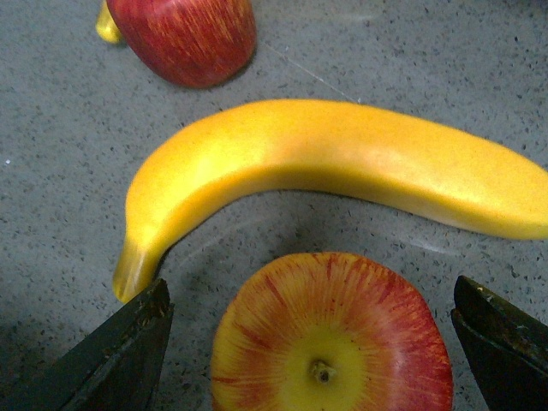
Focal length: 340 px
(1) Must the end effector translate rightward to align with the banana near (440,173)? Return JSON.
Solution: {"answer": true}
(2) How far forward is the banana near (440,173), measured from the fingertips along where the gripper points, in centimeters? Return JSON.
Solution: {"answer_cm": 4.5}
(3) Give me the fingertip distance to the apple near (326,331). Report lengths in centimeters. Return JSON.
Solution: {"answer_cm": 2.1}
